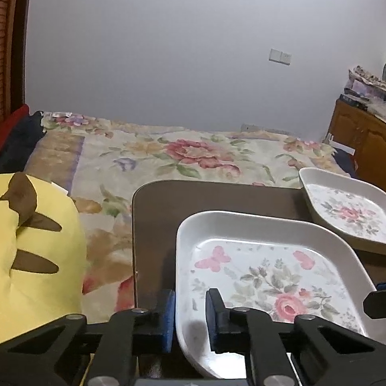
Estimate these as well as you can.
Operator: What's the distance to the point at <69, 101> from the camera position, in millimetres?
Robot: Its depth is about 1917 millimetres.
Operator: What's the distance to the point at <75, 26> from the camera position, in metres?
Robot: Roughly 1.653 metres.
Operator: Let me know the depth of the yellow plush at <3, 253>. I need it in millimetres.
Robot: I'd estimate 263 millimetres.
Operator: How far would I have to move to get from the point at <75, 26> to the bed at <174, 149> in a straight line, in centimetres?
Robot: Close to 129.7 centimetres.
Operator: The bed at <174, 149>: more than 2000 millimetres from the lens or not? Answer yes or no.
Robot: no
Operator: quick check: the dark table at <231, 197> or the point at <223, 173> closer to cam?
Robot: The dark table at <231, 197>, I think.
